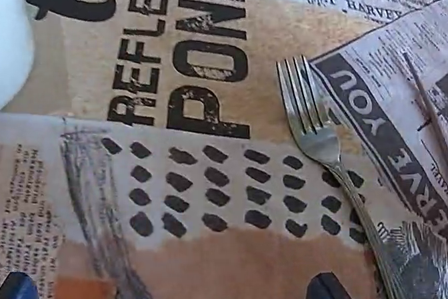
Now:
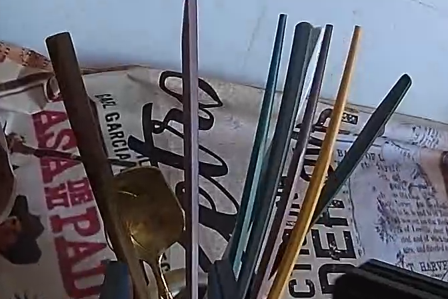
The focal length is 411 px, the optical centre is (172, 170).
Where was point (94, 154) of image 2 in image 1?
out of view
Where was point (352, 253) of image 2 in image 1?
out of view
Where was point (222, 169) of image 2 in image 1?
out of view
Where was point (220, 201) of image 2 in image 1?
out of view
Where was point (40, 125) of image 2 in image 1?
out of view
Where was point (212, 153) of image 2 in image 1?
out of view
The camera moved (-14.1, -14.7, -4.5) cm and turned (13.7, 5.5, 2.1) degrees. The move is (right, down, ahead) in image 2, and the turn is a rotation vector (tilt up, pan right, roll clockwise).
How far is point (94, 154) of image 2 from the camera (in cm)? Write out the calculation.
Same point in image 1: out of view, so can't triangulate
Depth by eye ≈ 13.6 cm
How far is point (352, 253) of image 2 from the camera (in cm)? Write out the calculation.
Same point in image 1: out of view, so can't triangulate
Depth by eye ≈ 32.7 cm
